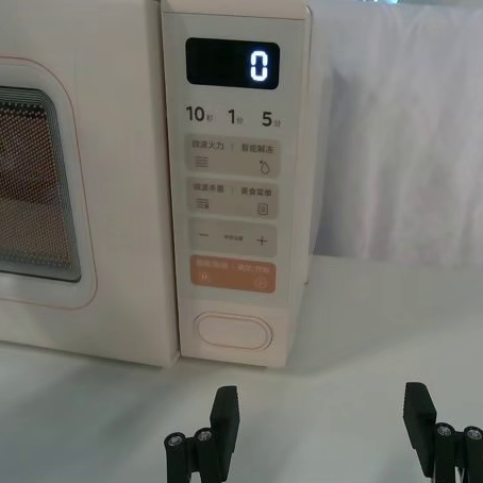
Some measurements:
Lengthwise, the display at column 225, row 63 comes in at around 51 mm.
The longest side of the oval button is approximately 56 mm.
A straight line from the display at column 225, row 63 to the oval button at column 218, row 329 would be 174 mm long.
